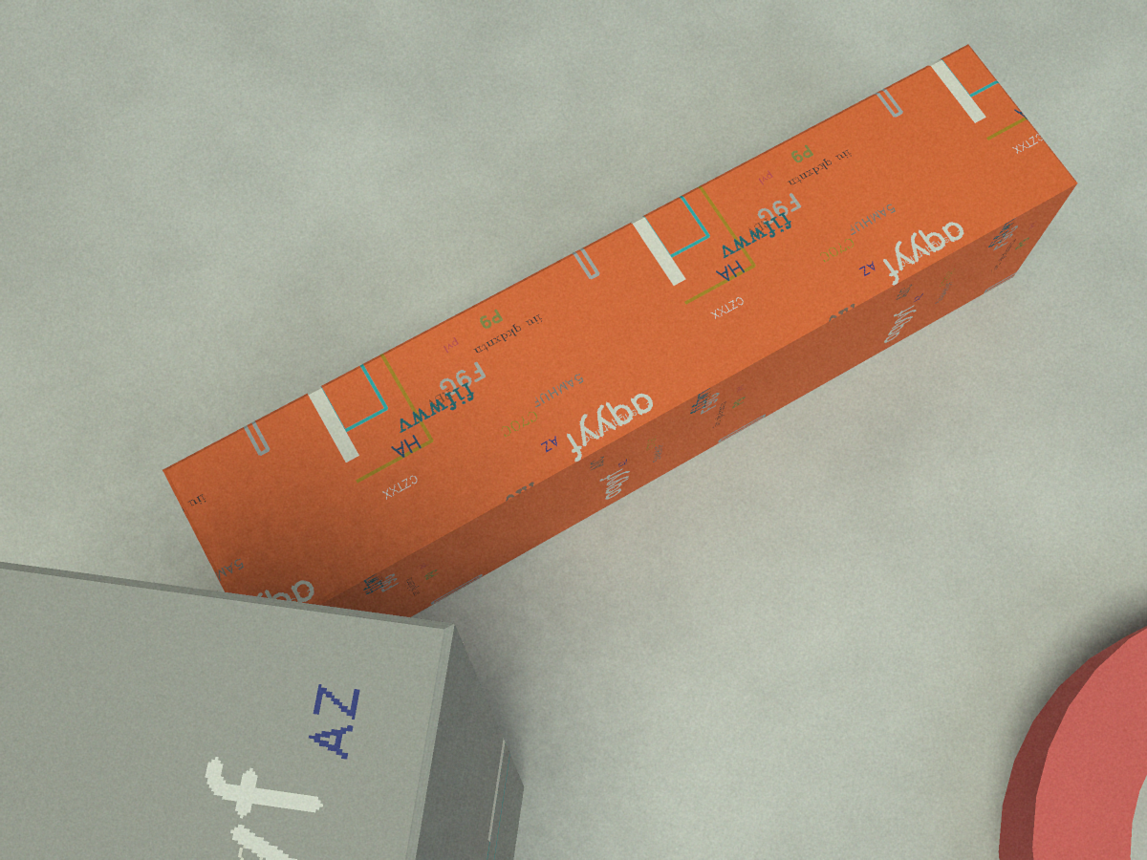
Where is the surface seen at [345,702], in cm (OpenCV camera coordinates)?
(-2.1, 2.5, 13.0)

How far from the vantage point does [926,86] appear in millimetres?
309

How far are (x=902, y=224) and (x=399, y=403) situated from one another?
0.113 meters

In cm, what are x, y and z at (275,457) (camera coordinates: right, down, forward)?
(-6.0, 0.5, 28.2)

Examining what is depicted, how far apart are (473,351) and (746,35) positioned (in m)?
0.137

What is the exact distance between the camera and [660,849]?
305mm

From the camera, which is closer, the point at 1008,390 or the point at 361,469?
the point at 361,469

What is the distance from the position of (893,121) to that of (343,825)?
22.6cm

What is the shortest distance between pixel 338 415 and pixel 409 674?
15.9 cm

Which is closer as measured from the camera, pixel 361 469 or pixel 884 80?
pixel 361 469

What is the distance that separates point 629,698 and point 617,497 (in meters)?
0.046

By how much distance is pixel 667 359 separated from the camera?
289 mm

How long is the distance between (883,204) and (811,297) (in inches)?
1.08

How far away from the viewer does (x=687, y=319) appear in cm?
29.2

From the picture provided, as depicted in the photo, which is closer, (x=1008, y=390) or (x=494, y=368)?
(x=494, y=368)

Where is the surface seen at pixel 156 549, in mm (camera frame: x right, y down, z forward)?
(-97, 28, 326)

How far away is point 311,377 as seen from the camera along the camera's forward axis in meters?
0.340

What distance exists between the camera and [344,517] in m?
0.278

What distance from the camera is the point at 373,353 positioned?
34.2 centimetres

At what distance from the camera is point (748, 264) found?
296 millimetres

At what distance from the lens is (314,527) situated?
0.277m

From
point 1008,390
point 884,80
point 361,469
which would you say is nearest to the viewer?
point 361,469

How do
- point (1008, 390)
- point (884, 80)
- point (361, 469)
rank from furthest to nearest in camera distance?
point (884, 80) > point (1008, 390) > point (361, 469)
